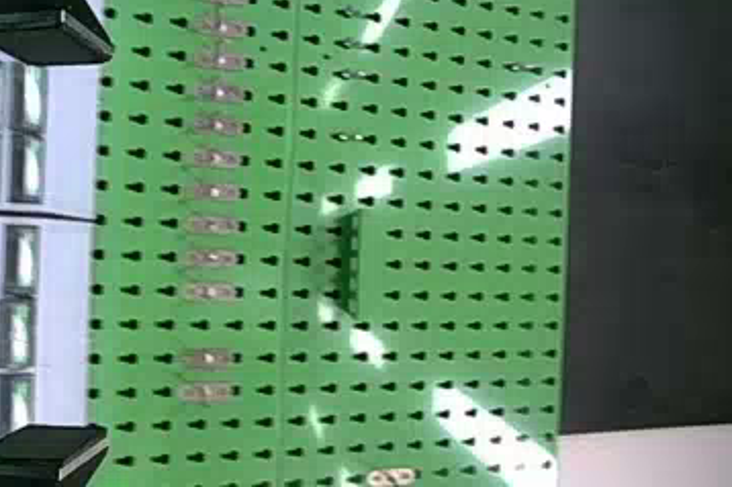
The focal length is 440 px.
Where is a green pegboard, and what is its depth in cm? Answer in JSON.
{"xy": [389, 328], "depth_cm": 72.5}
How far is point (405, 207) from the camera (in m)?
0.719
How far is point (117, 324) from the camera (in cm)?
63.3
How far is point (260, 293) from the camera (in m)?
0.676
